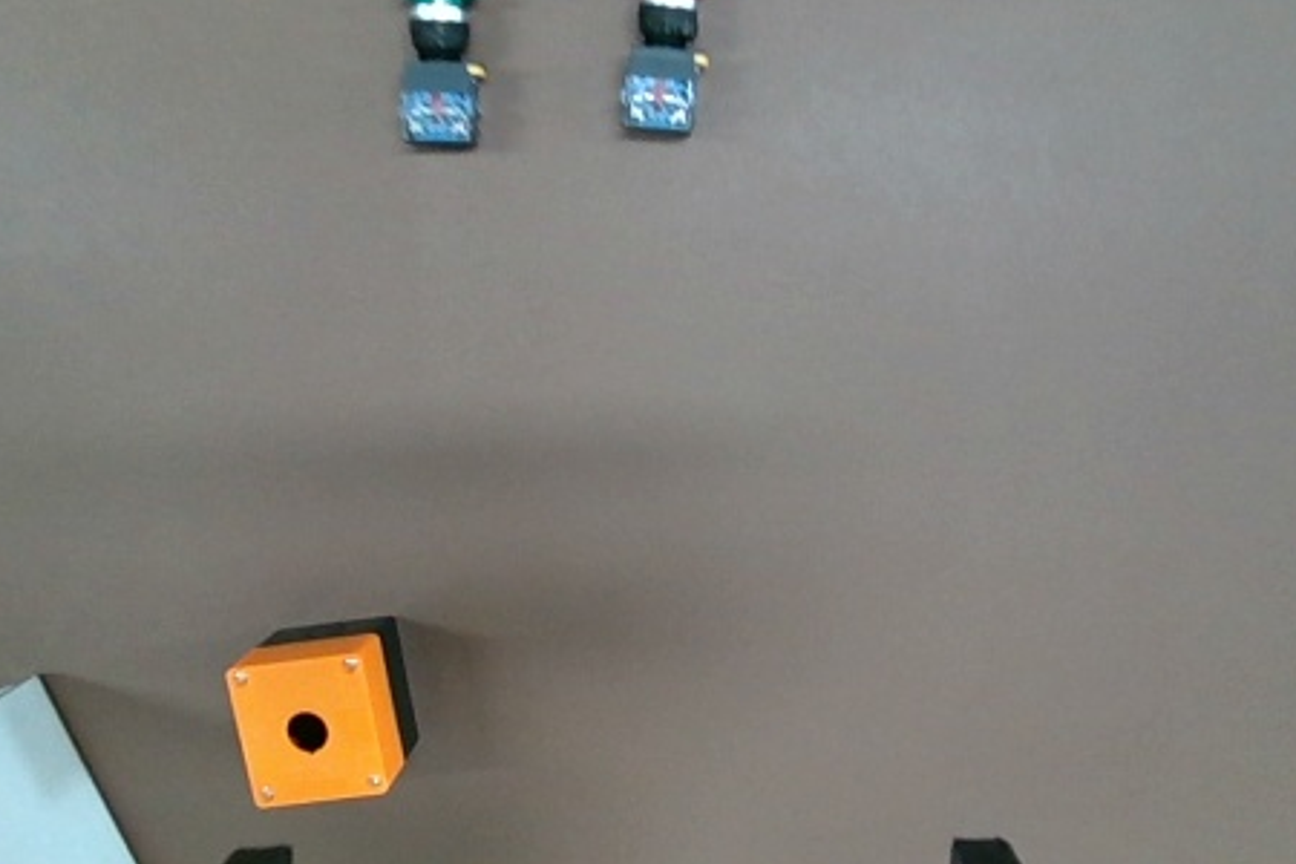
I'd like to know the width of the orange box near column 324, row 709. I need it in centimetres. Roughly 9.0cm.
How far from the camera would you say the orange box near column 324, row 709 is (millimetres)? I'd estimate 578mm.
